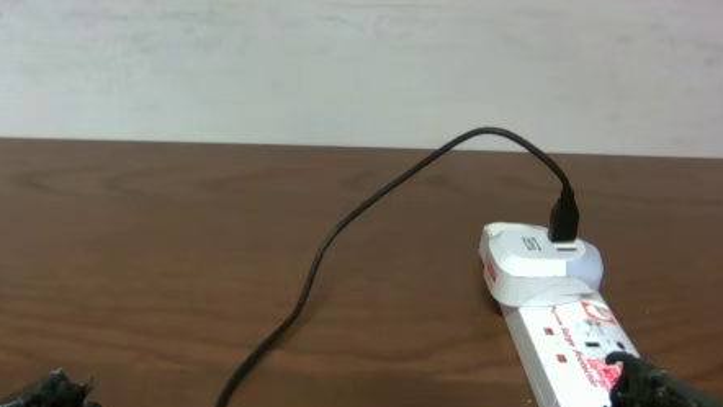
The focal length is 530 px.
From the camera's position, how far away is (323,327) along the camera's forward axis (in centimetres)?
34.9

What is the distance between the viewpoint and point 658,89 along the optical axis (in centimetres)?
61.2

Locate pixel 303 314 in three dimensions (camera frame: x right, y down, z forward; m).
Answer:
(-0.040, 0.076, 0.360)

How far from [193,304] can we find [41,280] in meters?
0.124

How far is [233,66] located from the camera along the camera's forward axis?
22.64 inches

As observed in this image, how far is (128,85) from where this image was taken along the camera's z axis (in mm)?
580

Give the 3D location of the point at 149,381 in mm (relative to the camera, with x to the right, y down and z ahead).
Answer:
(-125, 105, 302)

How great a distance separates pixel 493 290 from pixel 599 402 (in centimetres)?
9.5

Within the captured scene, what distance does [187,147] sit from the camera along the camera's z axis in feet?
1.959

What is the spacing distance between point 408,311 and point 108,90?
1.414 ft

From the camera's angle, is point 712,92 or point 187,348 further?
point 712,92

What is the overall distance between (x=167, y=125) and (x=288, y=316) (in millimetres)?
346

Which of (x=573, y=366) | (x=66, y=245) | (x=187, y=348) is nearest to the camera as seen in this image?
(x=573, y=366)

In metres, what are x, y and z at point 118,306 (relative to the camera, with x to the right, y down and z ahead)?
(-0.170, 0.072, 0.359)

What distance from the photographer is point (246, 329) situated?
1.130 ft

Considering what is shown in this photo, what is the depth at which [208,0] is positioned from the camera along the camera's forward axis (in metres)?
0.542

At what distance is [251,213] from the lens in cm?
47.4

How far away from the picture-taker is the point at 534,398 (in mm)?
306

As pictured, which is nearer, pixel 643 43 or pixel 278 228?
pixel 278 228

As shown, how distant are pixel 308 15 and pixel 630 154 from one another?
0.407 m

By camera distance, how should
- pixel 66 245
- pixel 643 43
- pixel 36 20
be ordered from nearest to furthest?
pixel 66 245 < pixel 36 20 < pixel 643 43

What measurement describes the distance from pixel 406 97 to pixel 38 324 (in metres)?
0.424

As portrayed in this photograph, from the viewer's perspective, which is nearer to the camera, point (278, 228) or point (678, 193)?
point (278, 228)
